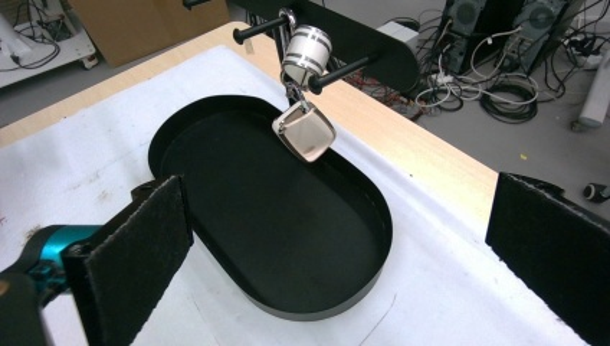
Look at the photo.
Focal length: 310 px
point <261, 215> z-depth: 31 centimetres
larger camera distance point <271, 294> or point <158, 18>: point <158, 18>
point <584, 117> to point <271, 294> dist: 141 centimetres
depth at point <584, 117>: 115 centimetres
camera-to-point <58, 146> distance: 40 centimetres
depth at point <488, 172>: 35 centimetres
